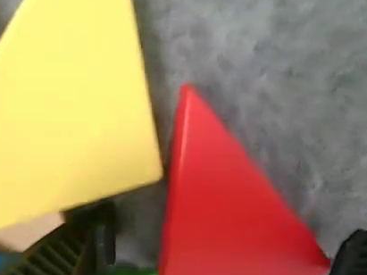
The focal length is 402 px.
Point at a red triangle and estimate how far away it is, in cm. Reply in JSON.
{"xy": [215, 206], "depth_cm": 10.5}
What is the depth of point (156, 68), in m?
0.099
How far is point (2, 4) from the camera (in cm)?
9.3
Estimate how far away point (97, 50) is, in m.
0.085
